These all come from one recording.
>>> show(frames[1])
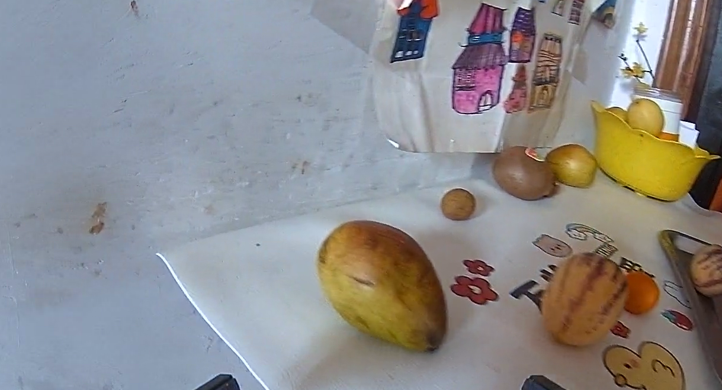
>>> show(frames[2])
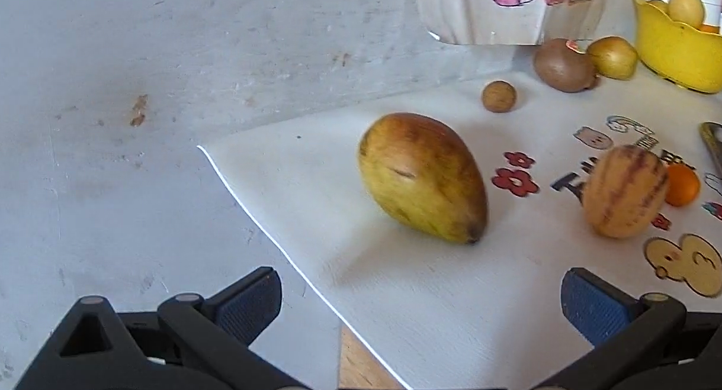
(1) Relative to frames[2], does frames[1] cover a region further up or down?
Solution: up
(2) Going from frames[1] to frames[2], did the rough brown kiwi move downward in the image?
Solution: no
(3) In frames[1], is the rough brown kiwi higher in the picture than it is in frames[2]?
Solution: no
